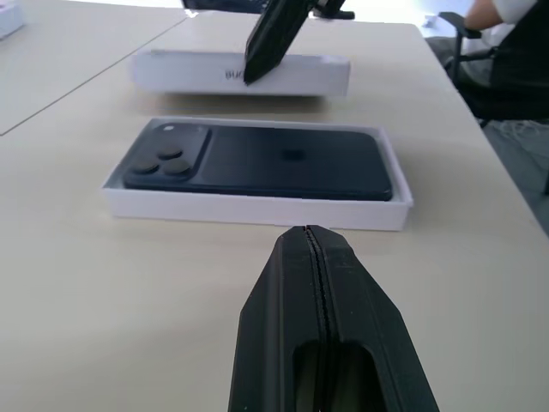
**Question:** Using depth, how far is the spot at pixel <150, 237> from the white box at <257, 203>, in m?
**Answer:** Around 0.064 metres.

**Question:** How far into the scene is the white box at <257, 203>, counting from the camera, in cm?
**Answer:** Around 18.8 centimetres.

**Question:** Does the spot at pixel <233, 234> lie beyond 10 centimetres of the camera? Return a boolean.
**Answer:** True

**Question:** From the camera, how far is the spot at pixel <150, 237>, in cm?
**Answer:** Around 19.0 centimetres.

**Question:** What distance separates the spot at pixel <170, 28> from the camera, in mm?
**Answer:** Around 534 millimetres.

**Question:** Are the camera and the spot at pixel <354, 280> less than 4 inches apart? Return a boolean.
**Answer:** True

